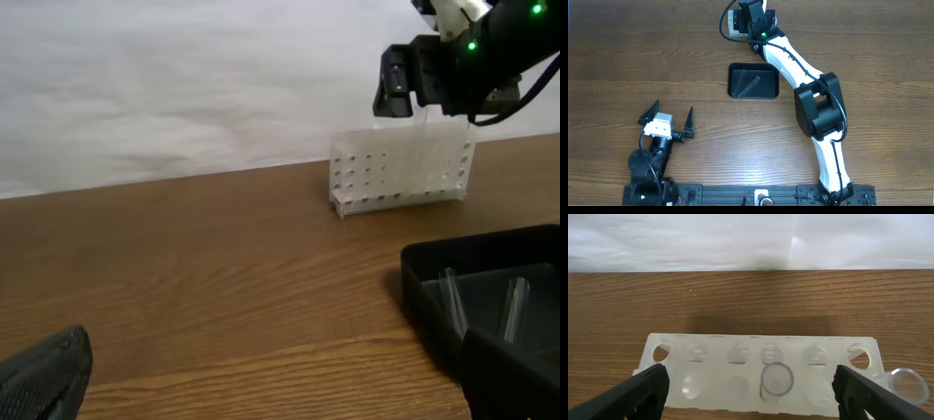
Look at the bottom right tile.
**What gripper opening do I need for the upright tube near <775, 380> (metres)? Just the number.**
0.022

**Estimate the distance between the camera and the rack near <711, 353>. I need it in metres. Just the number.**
0.143

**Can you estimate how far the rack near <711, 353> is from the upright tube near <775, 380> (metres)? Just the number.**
0.051

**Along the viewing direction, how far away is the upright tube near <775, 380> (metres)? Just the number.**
0.133

